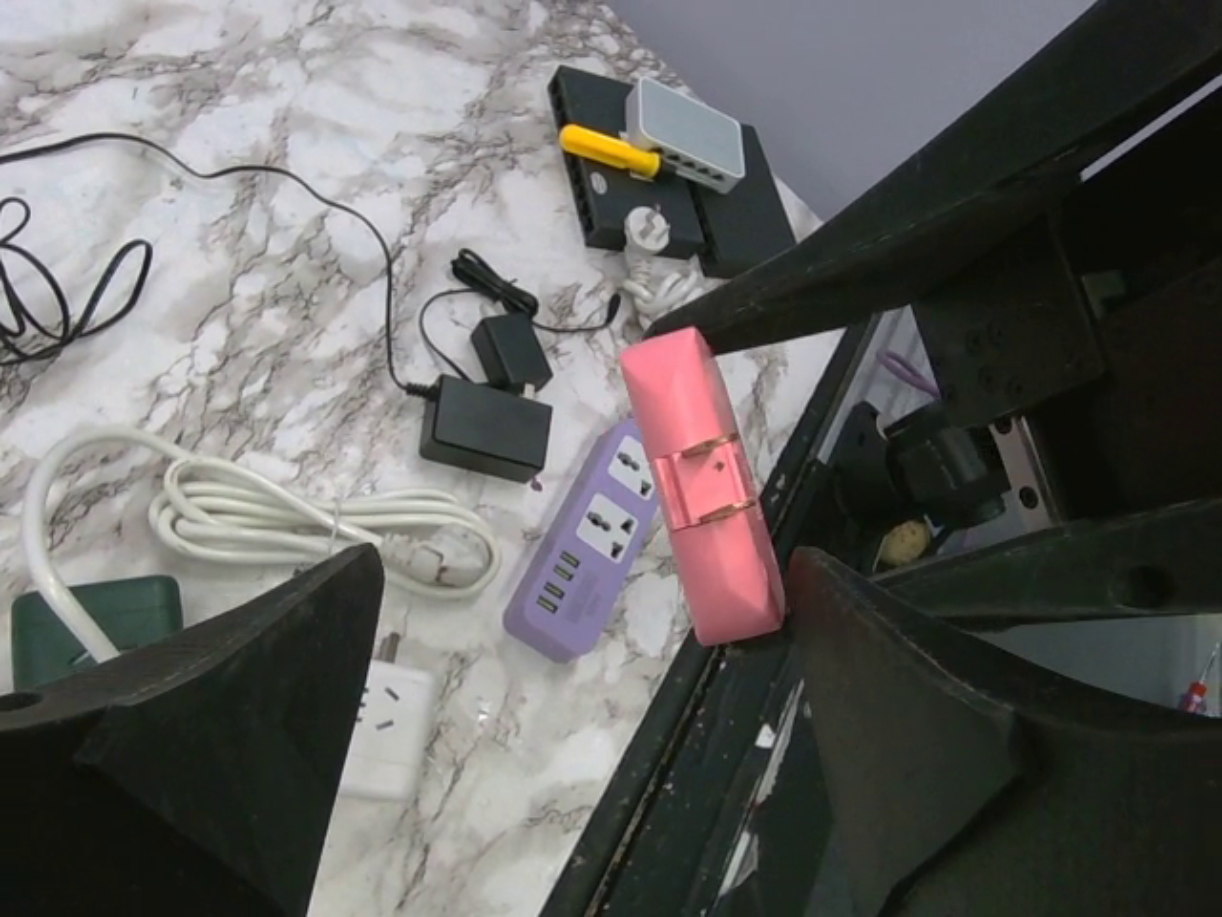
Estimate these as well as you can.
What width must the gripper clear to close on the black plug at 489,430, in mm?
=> 51 mm
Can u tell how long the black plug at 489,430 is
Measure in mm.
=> 75 mm
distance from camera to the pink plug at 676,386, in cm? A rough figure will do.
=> 14 cm
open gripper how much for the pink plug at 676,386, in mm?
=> 18 mm
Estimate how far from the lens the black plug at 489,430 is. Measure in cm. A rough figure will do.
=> 44 cm
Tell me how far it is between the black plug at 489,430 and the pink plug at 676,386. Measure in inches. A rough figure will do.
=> 12 in
